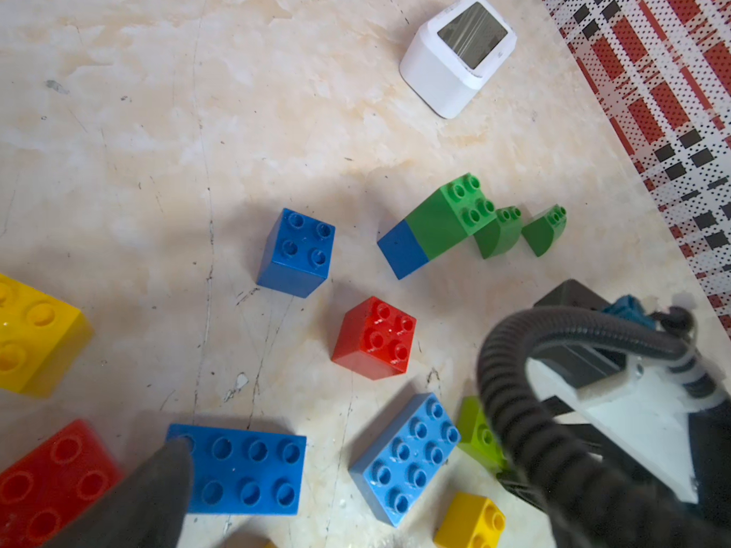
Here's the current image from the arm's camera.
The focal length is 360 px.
Does a push to the left in the image carry the green brick at x=455, y=211 away from or toward the blue square brick at x=297, y=250?
Options: toward | away from
toward
Using column numbers that increase to the right, is the column of the blue square brick at x=297, y=250 the bigger number compared with the green brick at x=455, y=211?
Options: yes | no
no
